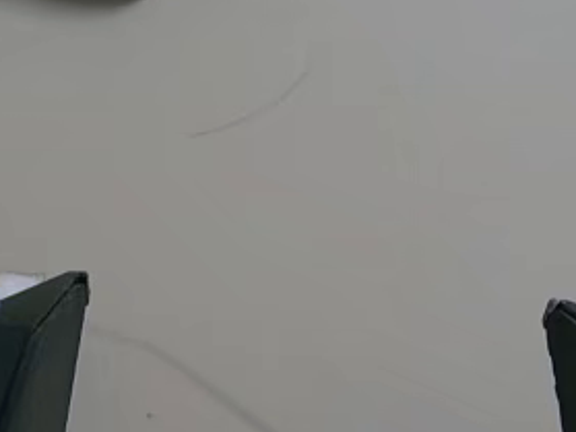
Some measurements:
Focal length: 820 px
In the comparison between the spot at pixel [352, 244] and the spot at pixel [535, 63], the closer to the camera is the spot at pixel [352, 244].
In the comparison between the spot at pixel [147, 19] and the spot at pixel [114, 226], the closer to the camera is the spot at pixel [114, 226].
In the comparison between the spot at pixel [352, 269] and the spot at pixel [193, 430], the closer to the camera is the spot at pixel [193, 430].
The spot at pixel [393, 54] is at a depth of 22 cm.
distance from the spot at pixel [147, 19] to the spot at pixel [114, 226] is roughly 7 cm
